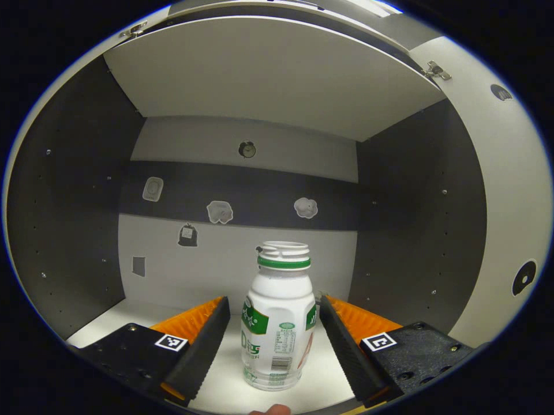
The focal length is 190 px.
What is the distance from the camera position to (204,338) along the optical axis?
0.259 ft

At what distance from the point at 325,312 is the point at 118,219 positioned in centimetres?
36.7

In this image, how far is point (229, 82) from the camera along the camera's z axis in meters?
0.211

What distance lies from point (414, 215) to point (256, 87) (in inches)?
12.89

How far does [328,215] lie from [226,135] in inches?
10.29

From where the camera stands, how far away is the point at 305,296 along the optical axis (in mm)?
111

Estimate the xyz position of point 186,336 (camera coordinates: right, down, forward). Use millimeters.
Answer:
(-55, 88, 74)

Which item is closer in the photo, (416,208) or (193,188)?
(416,208)

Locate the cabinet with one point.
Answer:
(75, 231)

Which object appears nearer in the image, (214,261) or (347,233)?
(214,261)

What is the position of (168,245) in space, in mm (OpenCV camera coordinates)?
(-190, 74, 276)

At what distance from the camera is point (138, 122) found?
0.251m

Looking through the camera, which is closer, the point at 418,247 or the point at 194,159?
the point at 418,247

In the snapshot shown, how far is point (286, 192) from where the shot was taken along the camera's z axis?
0.331 m

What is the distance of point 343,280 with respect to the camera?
356 millimetres

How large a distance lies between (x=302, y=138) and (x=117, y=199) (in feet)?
1.275

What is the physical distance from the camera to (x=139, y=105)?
0.749 ft

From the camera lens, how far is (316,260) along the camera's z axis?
33.9 cm

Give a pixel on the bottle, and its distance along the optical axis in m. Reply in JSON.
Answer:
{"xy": [277, 323], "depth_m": 0.099}
